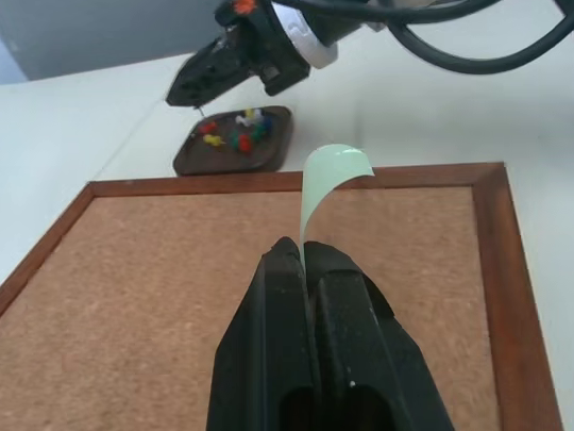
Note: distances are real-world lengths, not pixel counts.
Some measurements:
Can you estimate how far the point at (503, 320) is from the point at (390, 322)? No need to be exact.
~13 cm
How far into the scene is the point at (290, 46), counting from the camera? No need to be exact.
~24 cm
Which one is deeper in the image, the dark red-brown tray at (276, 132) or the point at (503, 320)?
the dark red-brown tray at (276, 132)
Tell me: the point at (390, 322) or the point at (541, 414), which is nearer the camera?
the point at (390, 322)
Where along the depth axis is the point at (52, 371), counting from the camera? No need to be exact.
~21 cm
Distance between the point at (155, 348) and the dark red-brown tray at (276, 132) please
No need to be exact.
~18 cm
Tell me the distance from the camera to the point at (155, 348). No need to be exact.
~20 cm
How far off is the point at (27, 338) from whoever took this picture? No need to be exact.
~23 cm
